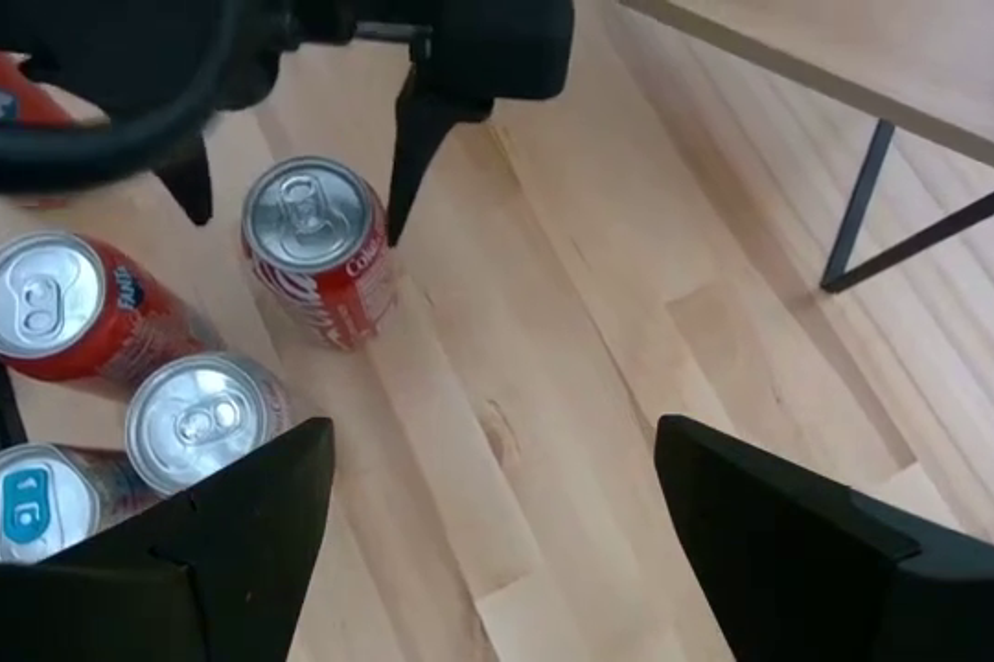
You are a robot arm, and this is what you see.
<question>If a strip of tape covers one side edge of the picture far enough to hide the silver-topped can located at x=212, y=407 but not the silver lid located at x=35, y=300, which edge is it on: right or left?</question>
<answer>right</answer>
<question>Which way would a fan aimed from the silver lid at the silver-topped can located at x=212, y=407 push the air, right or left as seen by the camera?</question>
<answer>right</answer>
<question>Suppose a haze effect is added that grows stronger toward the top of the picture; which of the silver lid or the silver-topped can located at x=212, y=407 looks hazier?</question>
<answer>the silver lid</answer>
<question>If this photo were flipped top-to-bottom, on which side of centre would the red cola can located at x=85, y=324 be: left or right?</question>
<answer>left</answer>
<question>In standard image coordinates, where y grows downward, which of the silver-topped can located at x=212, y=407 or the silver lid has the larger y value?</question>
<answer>the silver-topped can</answer>
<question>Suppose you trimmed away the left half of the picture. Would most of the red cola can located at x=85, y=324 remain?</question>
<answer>no</answer>
